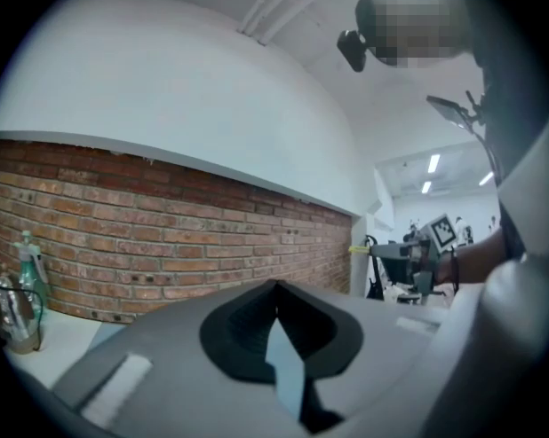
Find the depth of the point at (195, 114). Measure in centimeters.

About 38.7cm

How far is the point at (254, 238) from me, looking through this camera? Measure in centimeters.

About 67.8cm

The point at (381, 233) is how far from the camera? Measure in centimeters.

About 306.7cm

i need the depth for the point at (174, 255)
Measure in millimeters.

About 444mm

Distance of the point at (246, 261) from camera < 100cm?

Yes

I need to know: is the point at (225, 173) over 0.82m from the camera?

No

